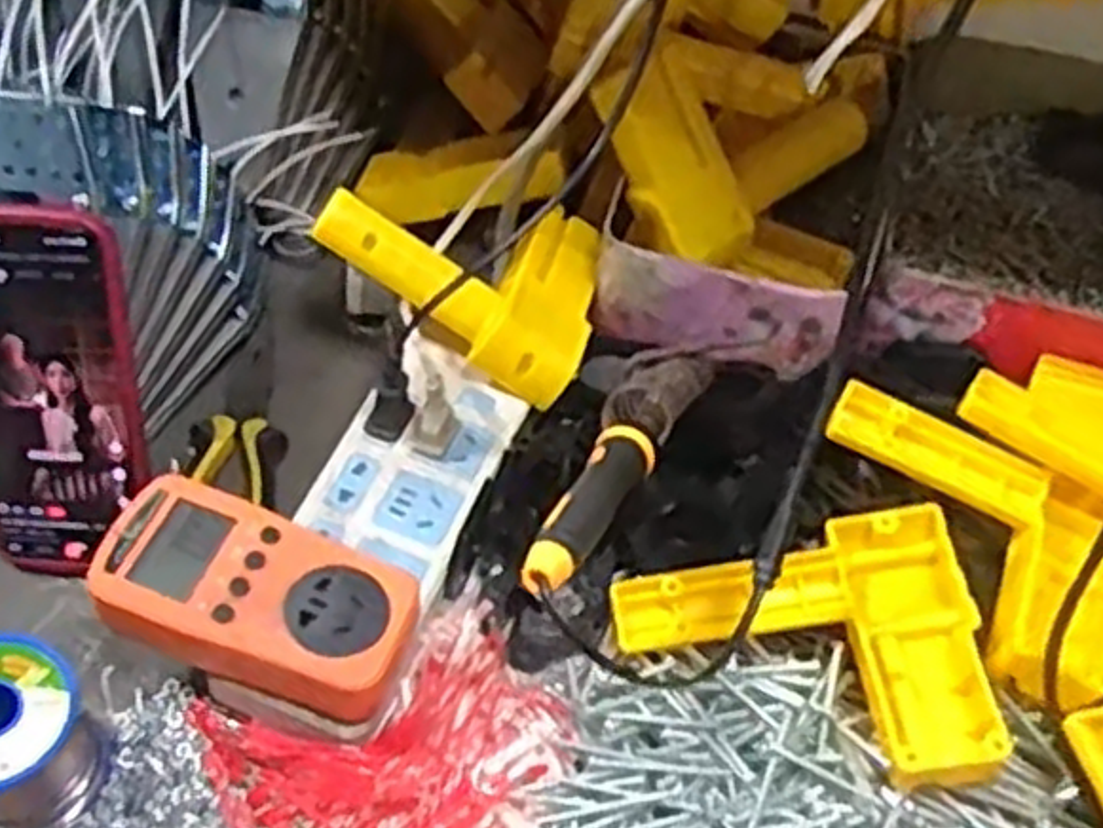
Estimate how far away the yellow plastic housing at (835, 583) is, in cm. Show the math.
Edges: (616, 647), (979, 647)
Physical size: about 15.1 cm
Size in the image = 979 - 616 = 363 px
Focal length: about 1170 px
Distance from the camera = focal length * physical size / size in the image = 1170 * 15.1 / 363 = 48.7 cm
